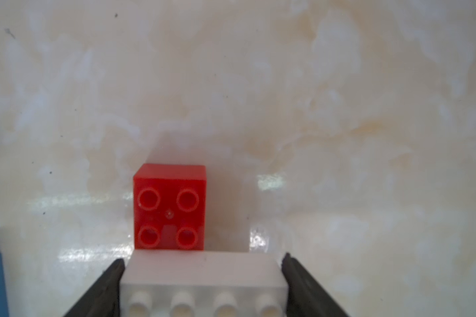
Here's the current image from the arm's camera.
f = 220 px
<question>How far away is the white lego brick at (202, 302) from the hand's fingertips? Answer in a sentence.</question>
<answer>The Euclidean distance from the gripper fingertips to the white lego brick at (202, 302) is 0.7 inches.</answer>
